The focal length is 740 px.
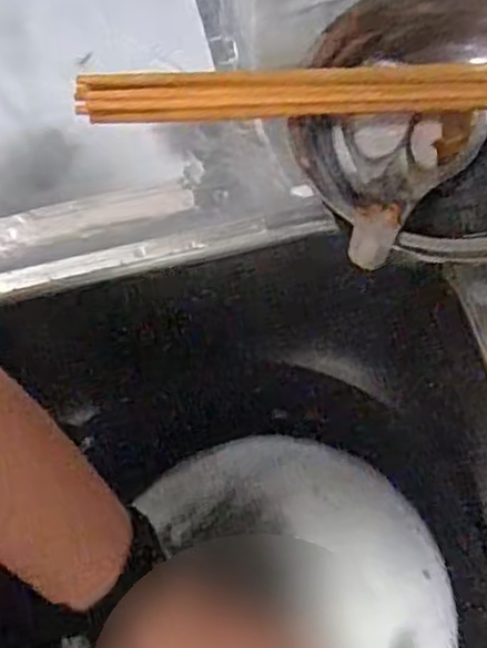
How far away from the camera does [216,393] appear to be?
54.8 centimetres

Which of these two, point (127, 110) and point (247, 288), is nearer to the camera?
point (127, 110)

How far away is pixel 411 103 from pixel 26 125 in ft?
0.85

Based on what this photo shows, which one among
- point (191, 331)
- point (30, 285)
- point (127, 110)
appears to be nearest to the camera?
point (127, 110)

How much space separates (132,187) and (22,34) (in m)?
0.16

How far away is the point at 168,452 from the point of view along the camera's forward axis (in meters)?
0.57

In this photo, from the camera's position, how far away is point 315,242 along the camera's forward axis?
0.49 meters

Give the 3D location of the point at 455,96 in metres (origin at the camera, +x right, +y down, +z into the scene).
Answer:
(0.121, -0.130, 0.428)

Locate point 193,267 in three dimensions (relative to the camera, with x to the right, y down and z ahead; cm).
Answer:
(-3.3, -3.7, 49.1)

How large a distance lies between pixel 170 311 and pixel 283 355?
0.09m

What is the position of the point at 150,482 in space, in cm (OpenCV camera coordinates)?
(-7.2, 12.2, 56.9)

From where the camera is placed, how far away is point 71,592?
0.36 meters

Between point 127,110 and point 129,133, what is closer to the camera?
point 127,110

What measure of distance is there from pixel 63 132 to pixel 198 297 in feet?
0.47

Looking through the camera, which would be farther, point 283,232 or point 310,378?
point 310,378

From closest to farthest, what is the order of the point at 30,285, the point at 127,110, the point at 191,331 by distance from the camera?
the point at 127,110 → the point at 30,285 → the point at 191,331

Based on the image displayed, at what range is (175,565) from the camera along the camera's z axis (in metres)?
0.43

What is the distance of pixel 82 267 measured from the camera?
475 millimetres

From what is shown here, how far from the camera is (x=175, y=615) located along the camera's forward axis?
41.6 centimetres

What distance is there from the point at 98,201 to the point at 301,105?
15.7 cm

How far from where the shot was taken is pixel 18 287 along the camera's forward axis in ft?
1.54

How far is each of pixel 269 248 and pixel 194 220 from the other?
0.05m

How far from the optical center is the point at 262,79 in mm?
410
